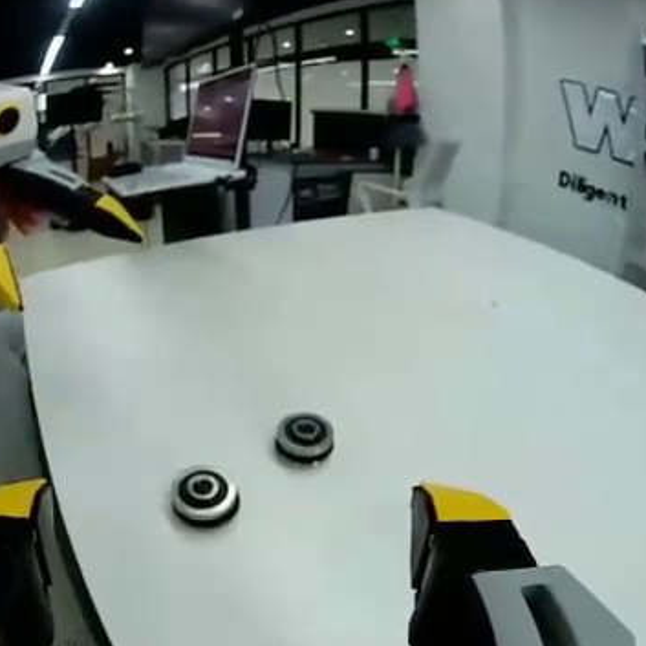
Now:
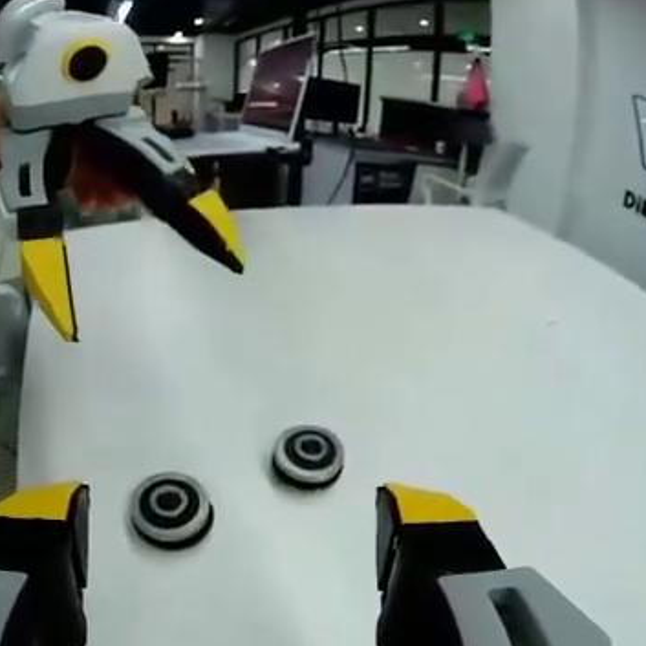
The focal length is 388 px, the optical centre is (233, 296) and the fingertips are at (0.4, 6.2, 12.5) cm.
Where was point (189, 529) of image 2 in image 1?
[222, 508]
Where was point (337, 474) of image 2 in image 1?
[330, 448]
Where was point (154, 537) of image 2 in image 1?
[193, 517]
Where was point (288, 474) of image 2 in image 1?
[290, 452]
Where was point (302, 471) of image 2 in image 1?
[302, 448]
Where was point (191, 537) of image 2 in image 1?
[224, 514]
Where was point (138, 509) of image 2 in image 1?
[177, 496]
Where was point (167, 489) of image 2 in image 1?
[200, 478]
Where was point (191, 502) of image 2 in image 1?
[221, 486]
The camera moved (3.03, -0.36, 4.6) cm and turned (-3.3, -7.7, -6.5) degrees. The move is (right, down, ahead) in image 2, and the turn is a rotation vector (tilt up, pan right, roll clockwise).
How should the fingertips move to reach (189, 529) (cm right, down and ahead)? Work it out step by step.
Match in image 1: (222, 508)
Lens distortion: large, but it mostly cancels out here
Corrected for the turn = (222, 508) rotated by (3.3, 7.7, 6.5) degrees = (252, 480)
Disparity in x = 252 - 189 = 63 px
Pixels from centre = 252 - 233 = 19 px
Depth = (focal length · move right - pixels from centre · move ahead) / disparity = (388 · 3.03 - 19 · 4.6) / 63 = (1175.64 - 87.4) / 63 = 1088.24 / 63 = 17.3 cm
Right of the camera ≈ -2.3 cm
Down from the camera ≈ 12.0 cm
Offset = (right, down, depth) - fingertips = (-2.3, 12.0, 17.3) - (0.4, 6.2, 12.5) = (-2.7, 5.8, 4.8) cm
Is that point where the fingertips would close? no
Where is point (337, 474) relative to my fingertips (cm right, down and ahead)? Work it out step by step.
Match in image 1: (330, 448)
Lens distortion: too large to triangulate
Depth by eye ≈ 20.3 cm
Right of the camera ≈ 6.1 cm
Down from the camera ≈ 10.4 cm
Offset = (right, down, depth) - fingertips = (6.1, 10.4, 20.3) - (0.4, 6.2, 12.5) = (5.7, 4.2, 7.8) cm
Is that point where the fingertips would close? no
